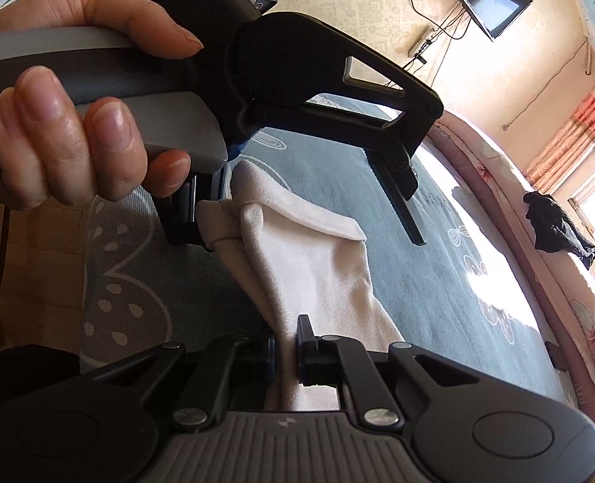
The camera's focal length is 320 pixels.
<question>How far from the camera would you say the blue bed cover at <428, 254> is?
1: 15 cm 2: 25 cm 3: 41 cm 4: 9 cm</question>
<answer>3: 41 cm</answer>
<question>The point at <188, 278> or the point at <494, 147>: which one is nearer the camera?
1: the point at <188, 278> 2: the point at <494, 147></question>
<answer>1: the point at <188, 278></answer>
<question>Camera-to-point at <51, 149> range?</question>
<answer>7 cm</answer>
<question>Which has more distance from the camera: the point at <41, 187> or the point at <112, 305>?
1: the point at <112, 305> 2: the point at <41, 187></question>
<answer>1: the point at <112, 305></answer>
